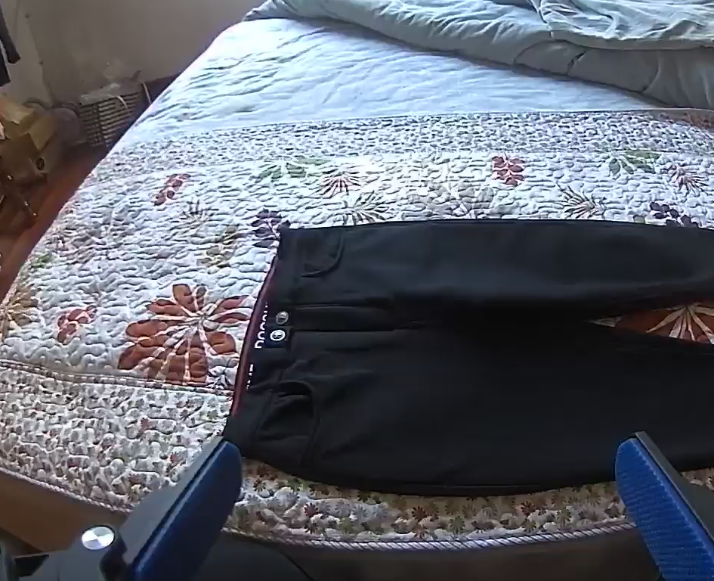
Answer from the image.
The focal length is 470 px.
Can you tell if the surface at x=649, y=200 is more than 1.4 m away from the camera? no
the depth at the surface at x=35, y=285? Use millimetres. around 666 mm
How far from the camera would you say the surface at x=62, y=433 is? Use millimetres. around 468 mm
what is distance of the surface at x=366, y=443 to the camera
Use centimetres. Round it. around 42 cm
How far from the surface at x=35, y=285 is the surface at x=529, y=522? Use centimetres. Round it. around 81 cm
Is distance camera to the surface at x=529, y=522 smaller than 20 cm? no
